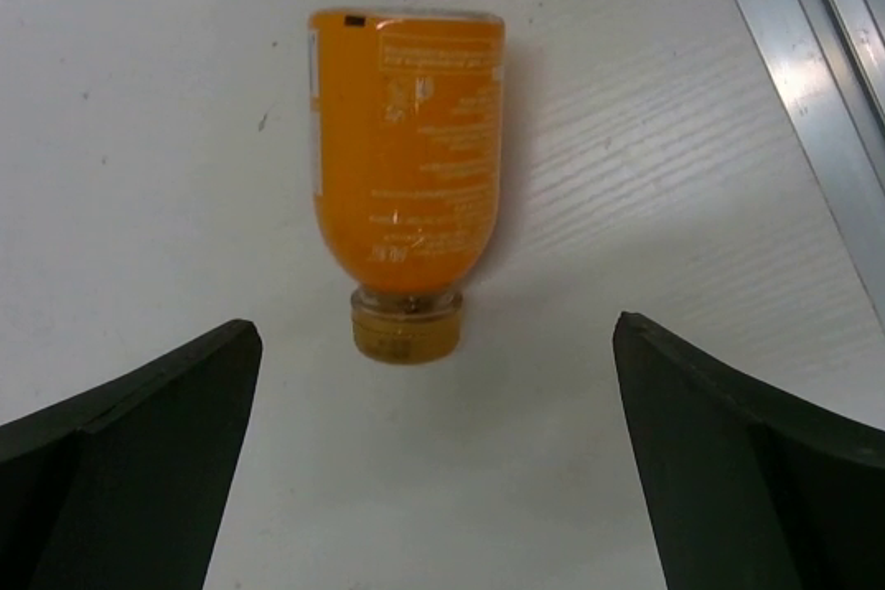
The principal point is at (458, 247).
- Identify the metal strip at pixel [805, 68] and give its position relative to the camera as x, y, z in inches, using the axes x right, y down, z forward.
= [4.8, -2.5, 8.9]
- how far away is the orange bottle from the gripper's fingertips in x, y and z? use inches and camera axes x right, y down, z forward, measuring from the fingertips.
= [-0.4, -2.6, 1.5]
